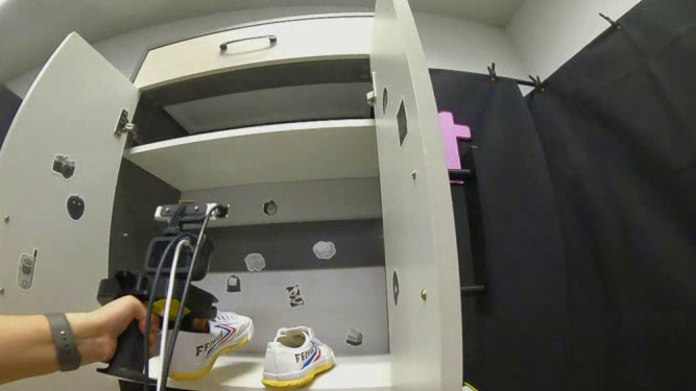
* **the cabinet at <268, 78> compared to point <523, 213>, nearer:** The cabinet at <268, 78>.
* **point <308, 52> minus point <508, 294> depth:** -10 inches.
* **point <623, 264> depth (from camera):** 27 inches.
